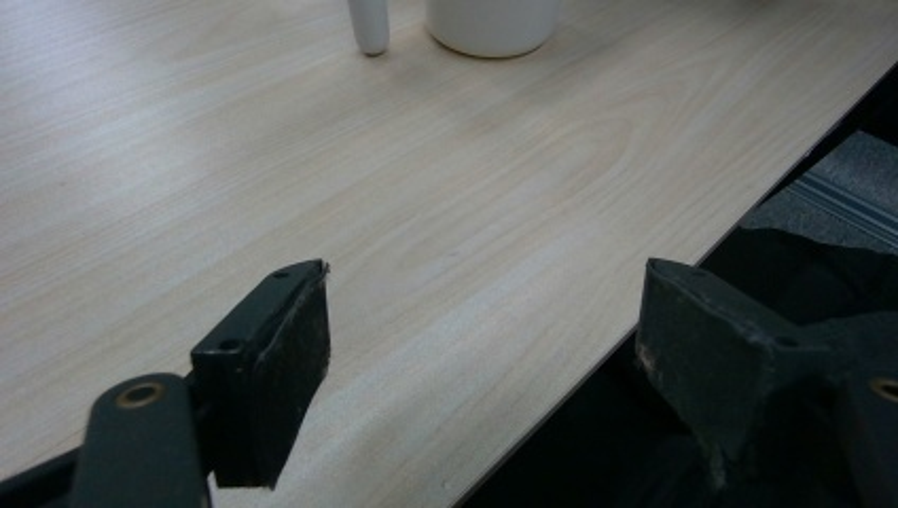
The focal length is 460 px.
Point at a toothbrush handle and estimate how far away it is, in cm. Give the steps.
Pixel: (367, 26)
Edges: (355, 29), (389, 25)
Size in the image = sqrt((389 - 355)^2 + (29 - 25)^2) = 34 px
True size: about 1.6 cm
Depth = focal length * true size / size in the image = 460 * 1.6 / 34 = 21.6 cm
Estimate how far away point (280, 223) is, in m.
0.168
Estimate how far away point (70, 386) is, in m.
0.131
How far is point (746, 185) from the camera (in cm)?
18.4
